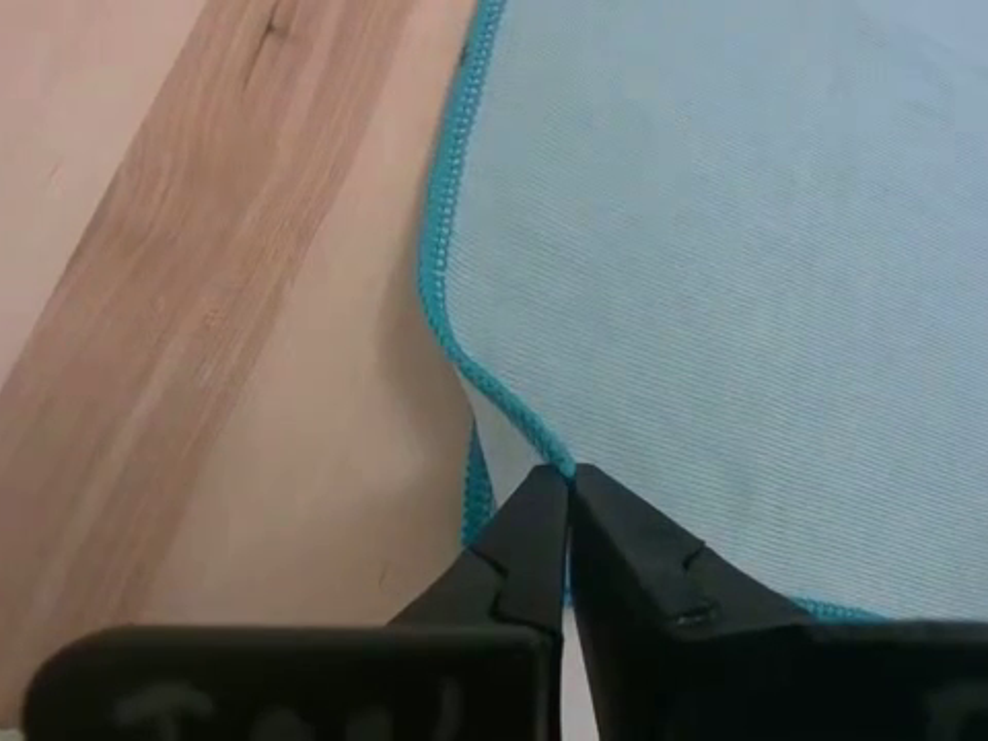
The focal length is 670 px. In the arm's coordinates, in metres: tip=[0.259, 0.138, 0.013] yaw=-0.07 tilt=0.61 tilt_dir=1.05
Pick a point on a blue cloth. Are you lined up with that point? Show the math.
Blue cloth: at (770, 268)
Spot straight below the gripper: (505, 490)
Gap right in the image ≈ 0.070 m
Gap up in the image ≈ 0.055 m
Image right, in the arm's axes = (cos(yaw), sin(yaw)) = (cos(-0.07), sin(-0.07)) = (0.998, -0.070)
Image up, in the arm's axes = (-sin(yaw), cos(yaw)) = (0.070, 0.998)
Move = gap right × image right + gap up × image up = 0.070 × (0.998, -0.070) + 0.055 × (0.070, 0.998) = (0.074, 0.050) m
Goal = tip + move = (0.259, 0.138) + (0.074, 0.050) = (0.333, 0.188) m
Distance to move = √(0.074² + 0.050²) = 0.089 m
Lined up (within 0.02 m)? 0.089 ≥ 0.02, so no
